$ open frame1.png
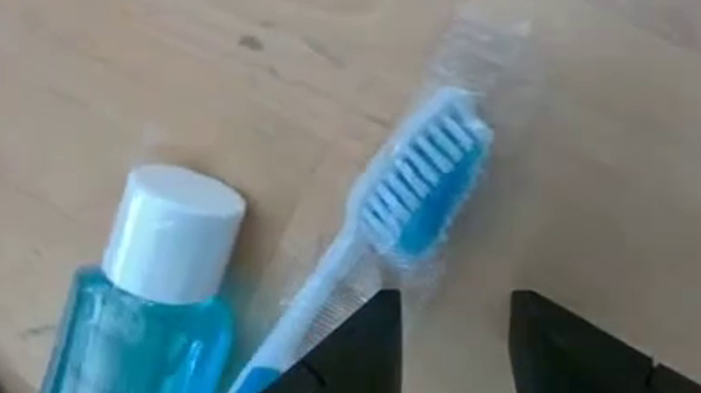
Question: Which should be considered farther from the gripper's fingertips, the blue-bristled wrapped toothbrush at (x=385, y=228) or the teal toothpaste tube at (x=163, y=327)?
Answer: The teal toothpaste tube

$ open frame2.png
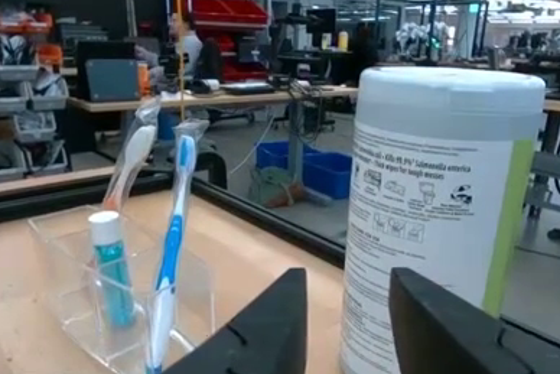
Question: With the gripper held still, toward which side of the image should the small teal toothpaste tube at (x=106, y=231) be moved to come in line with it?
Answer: Right

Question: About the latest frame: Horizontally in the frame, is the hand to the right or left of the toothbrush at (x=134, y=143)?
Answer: Right

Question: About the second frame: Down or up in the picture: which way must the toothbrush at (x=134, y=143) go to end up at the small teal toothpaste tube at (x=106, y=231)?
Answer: Down

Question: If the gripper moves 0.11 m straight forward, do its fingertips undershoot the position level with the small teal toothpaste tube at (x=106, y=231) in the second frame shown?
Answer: Yep

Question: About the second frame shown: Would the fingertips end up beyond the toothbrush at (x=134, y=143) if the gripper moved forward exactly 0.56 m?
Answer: Yep

